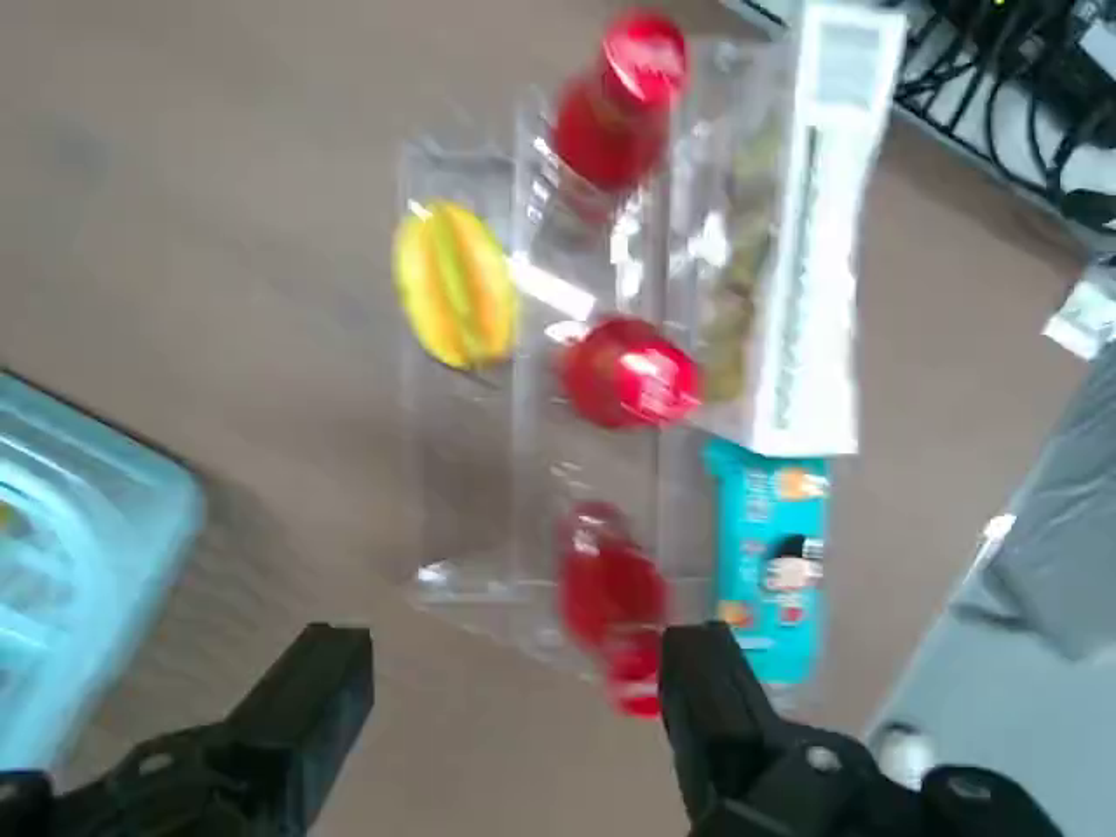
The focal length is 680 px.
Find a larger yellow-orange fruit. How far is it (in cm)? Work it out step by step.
Position in the image: (454, 279)
Edge pixels: (427, 203), (484, 364)
Apparent size = √((484 - 427)² + (364 - 203)²) = 171 px
Actual size ≈ 10.4 cm
Distance from the camera = focal length · actual size / apparent size = 680 · 10.4 / 171 = 41.4 cm
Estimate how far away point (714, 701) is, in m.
0.109
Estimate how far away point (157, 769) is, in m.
0.090
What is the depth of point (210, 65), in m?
0.436
